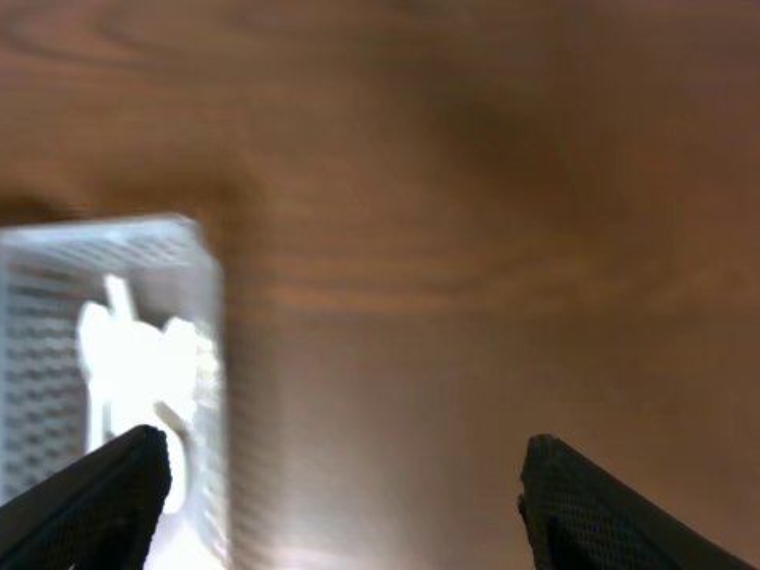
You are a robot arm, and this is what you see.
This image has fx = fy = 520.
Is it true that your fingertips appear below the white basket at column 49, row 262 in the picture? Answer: yes
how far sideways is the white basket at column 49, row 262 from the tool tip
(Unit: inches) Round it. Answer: 8 inches left
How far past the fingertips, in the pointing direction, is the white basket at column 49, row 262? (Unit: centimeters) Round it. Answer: 25 centimeters
